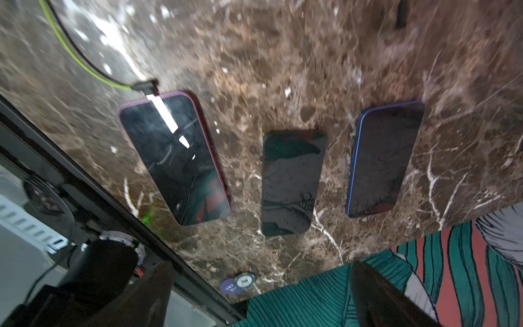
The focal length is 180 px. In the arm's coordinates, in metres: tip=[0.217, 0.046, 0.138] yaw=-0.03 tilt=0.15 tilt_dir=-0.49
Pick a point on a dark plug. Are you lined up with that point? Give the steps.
Dark plug: pixel (146, 85)
Going straight down, the gripper lands at: (245, 153)
Gap right in the image ~ -0.084 m
Gap up in the image ~ 0.070 m
Image right, in the arm's axes = (cos(yaw), sin(yaw)) = (cos(-0.03), sin(-0.03)) = (1.000, -0.030)
Image up, in the arm's axes = (-sin(yaw), cos(yaw)) = (0.030, 1.000)
Move = gap right * image right + gap up * image up = -0.084 * (1.000, -0.030) + 0.070 * (0.030, 1.000) = (-0.082, 0.073) m
New position = tip + move = (0.217, 0.046) + (-0.082, 0.073) = (0.135, 0.119) m
Length of the move = sqrt((-0.082)**2 + 0.073**2) = 0.110 m
Lined up (within 0.02 m)? 0.110 >= 0.02, so no
